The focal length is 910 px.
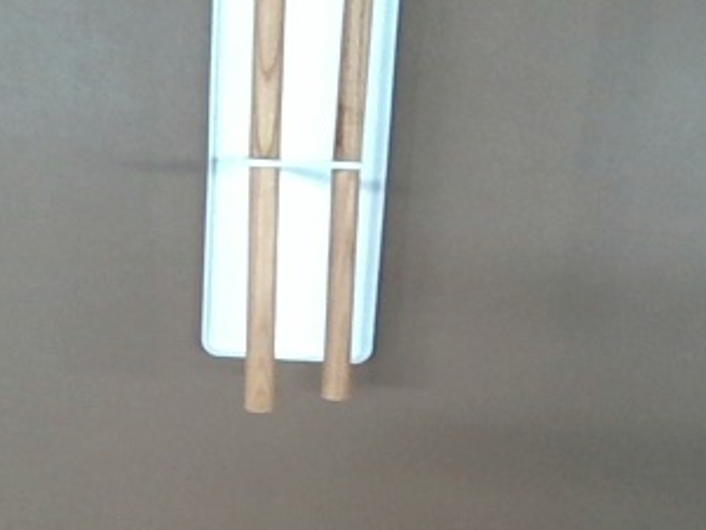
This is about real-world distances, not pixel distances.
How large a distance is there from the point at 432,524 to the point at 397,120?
258 mm

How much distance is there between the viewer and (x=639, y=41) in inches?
22.11

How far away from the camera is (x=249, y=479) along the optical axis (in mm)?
577

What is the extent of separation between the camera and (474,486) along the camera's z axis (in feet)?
1.925

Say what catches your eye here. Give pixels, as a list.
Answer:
- rack [301, 155]

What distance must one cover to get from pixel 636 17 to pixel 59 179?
13.90 inches

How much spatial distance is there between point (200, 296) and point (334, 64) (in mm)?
159

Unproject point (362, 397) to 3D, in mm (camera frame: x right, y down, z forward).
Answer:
(6, 85, 576)

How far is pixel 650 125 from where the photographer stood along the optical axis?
0.567 metres

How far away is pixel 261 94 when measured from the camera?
0.424 m

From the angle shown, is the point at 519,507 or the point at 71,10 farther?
the point at 519,507

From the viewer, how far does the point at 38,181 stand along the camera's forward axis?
549 millimetres

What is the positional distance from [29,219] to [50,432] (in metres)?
0.135

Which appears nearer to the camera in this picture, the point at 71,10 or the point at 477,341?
the point at 71,10

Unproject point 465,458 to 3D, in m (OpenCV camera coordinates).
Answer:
(0.073, 0.126, 0.584)

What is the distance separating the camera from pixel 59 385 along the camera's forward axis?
0.563m

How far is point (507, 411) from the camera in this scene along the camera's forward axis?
1.910 feet
